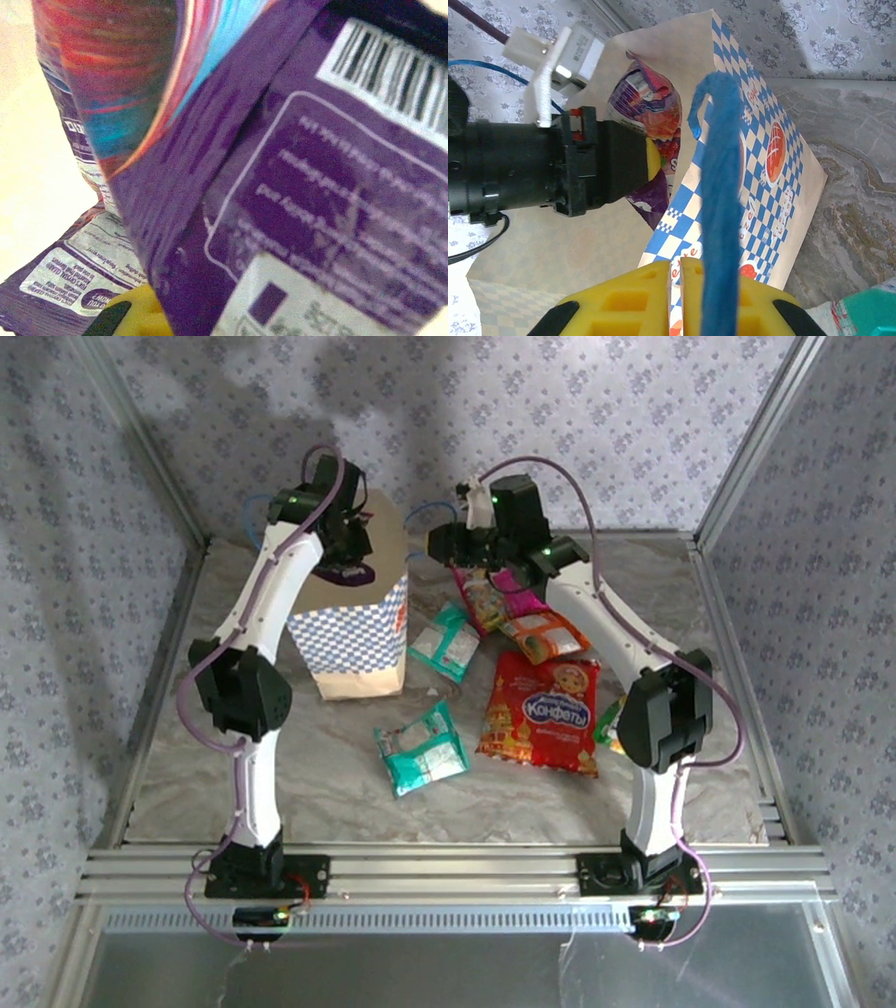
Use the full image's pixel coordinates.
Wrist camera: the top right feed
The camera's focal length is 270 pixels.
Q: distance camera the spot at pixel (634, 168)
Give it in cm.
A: around 20.4cm
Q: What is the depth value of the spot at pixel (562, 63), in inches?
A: around 7.2in
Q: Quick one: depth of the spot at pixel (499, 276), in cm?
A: around 25.3cm
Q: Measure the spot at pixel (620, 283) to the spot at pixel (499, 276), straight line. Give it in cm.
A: around 24.4cm
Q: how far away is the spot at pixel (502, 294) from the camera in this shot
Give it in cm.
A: around 25.0cm
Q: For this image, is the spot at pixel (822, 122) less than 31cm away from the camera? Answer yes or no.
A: no
